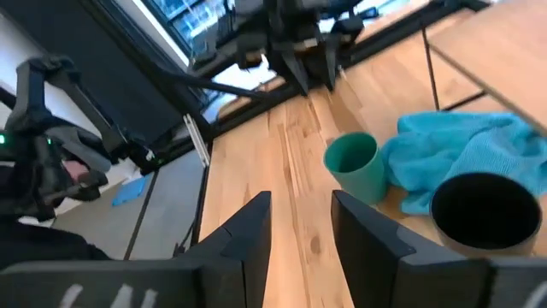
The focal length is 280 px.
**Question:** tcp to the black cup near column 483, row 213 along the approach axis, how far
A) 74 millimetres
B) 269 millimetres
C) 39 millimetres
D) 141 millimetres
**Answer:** D

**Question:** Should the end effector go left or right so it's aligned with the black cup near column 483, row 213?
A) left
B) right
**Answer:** B

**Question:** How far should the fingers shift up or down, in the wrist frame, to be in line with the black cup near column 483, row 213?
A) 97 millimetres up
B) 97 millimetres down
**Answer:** B

